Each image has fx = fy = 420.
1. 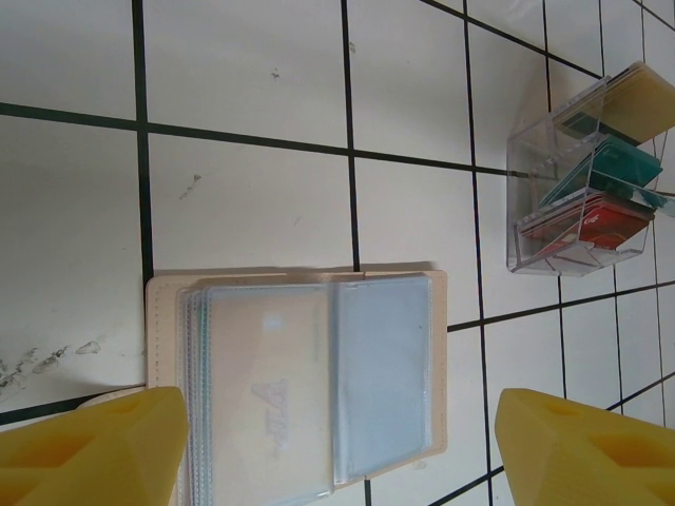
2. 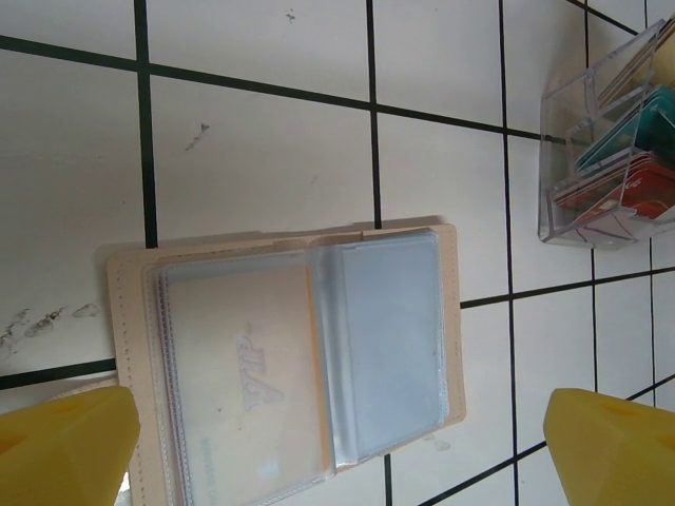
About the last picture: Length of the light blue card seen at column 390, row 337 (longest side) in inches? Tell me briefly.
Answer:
Looks like 3.8 inches.
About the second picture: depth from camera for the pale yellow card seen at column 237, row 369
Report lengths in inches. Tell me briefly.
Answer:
About 6.0 inches.
